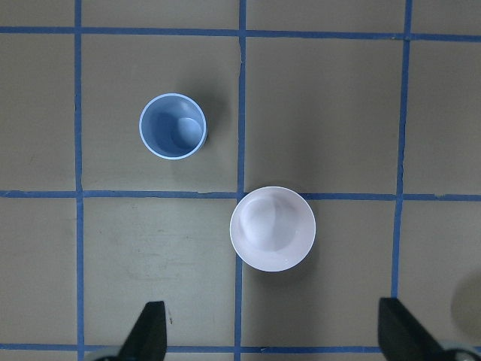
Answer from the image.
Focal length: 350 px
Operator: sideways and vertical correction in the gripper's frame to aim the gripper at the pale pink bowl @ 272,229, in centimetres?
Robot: It's 3.0 cm to the right and 5.6 cm down in the gripper's frame.
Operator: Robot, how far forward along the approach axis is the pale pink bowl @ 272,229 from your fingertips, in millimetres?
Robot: Looks like 363 mm.
